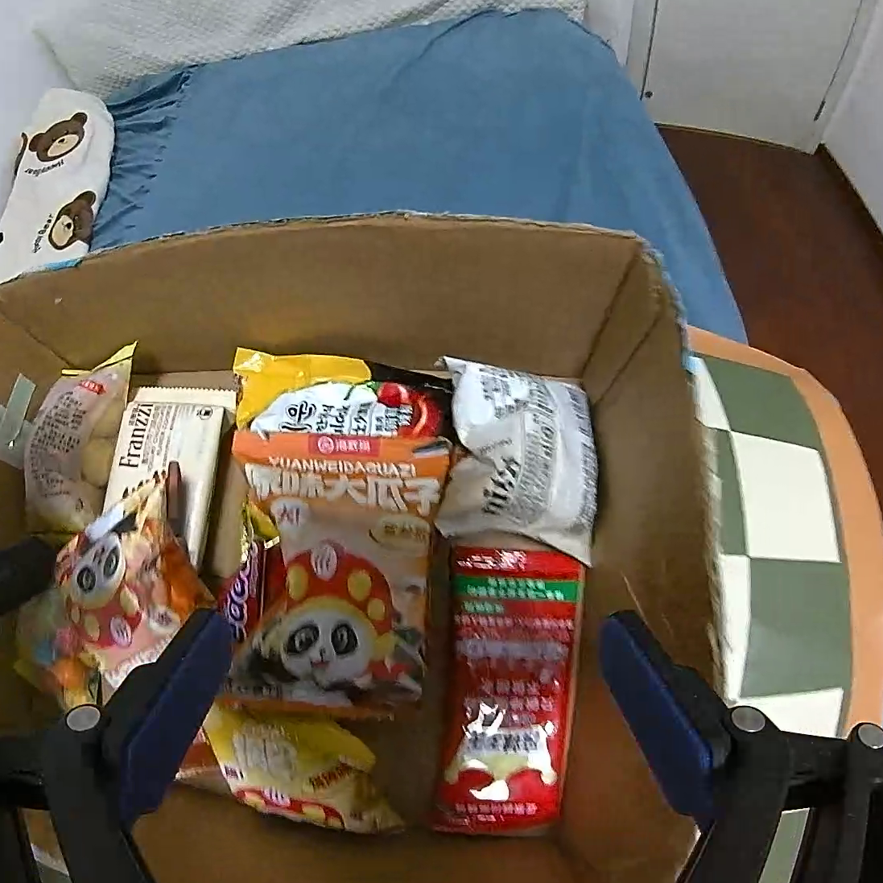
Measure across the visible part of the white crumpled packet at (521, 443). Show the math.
Real size ~ 7.4 cm
Edges: (515, 535), (526, 372)
Apparent size = sqrt((526 - 515)**2 + (535 - 372)**2) = 163 px
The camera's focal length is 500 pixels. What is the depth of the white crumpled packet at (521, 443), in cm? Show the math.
Distance = focal length * real size / apparent size = 500 * 7.4 / 163 = 22.7 cm
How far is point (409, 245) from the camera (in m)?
0.185
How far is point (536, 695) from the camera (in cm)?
21.5
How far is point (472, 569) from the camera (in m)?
0.236
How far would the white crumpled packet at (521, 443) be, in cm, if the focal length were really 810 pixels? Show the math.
Distance = focal length * real size / apparent size = 810 * 7.4 / 163 = 36.8 cm
